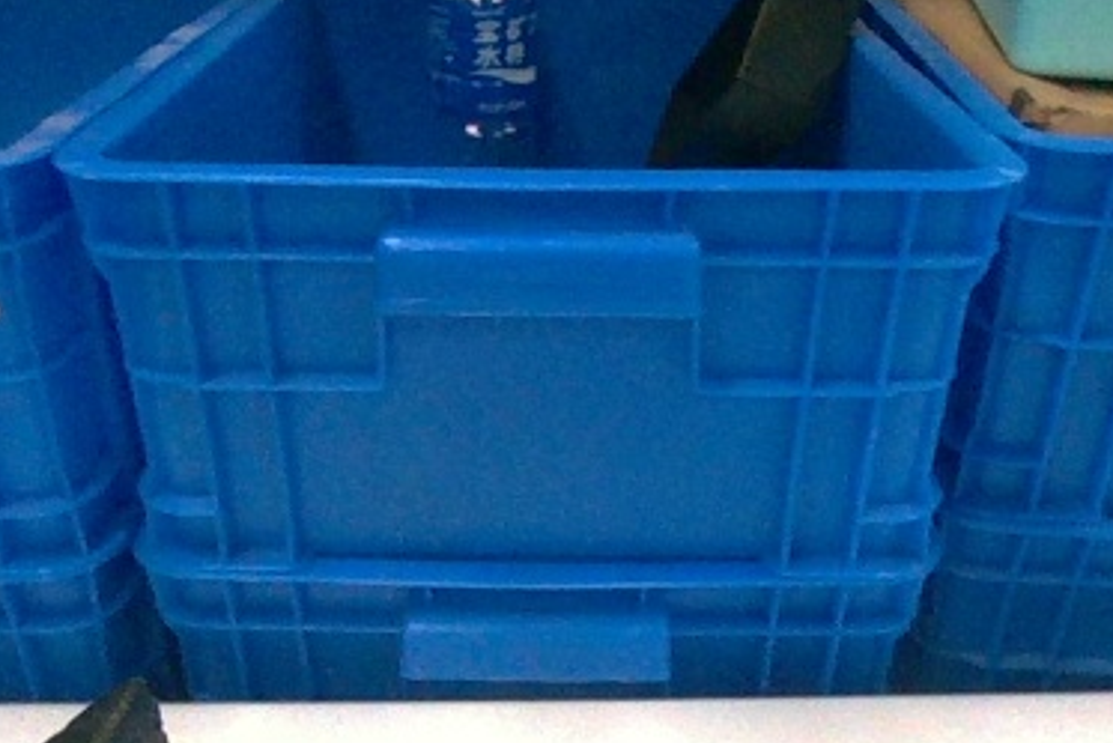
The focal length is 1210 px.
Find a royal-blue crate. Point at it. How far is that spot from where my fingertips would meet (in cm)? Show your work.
Where the fingertips would meet: at (672, 728), depth ≈ 10.0 cm
Royal-blue crate: at (404, 353), depth ≈ 40.5 cm
Forward = object depth − fingertip depth = 40.5 − 10.0 = 30.5 cm
Right of the fingertips ≈ -6.4 cm
Down from the fingertips ≈ -5.7 cm
Distance = √(forward² + right² + down²) = √(30.5² + (-6.4)² + (-5.7)²) = 31.7 cm
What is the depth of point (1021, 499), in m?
0.48
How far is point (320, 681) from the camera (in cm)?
48.3
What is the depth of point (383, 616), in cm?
46.3
